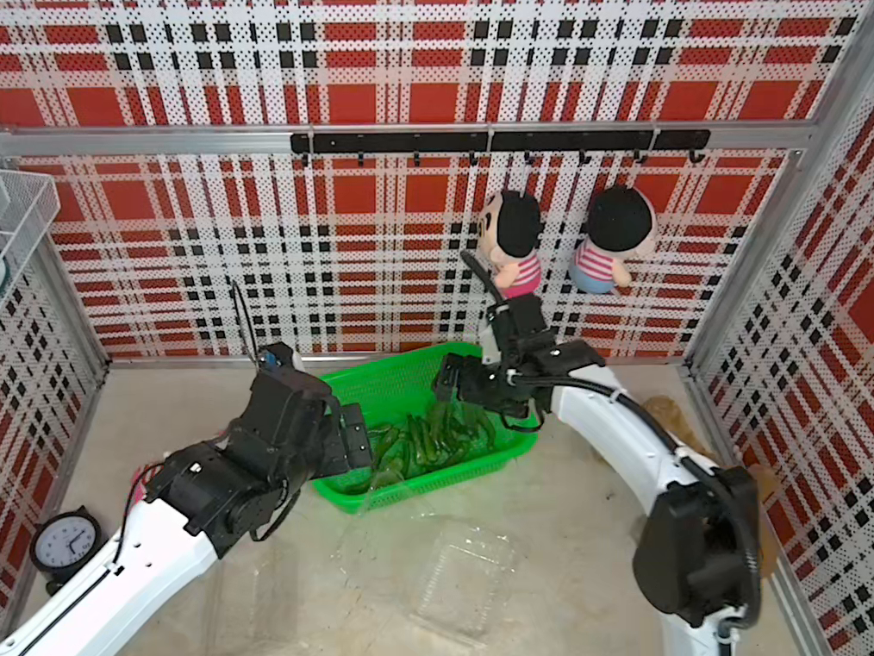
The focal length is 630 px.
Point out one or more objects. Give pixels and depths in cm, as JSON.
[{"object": "hanging doll striped shirt", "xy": [621, 222], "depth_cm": 94.0}, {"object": "black hook rail", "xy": [581, 143], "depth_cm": 91.5}]
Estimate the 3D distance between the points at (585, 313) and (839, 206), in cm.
41.9
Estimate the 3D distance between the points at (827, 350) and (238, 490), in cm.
90.5
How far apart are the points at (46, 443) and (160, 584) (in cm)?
77.2
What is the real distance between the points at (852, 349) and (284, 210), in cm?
86.6
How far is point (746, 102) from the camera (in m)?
0.90
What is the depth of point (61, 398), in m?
1.16
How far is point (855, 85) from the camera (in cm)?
84.5
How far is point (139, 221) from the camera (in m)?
1.05
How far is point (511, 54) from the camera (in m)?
0.85
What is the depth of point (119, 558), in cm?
45.8
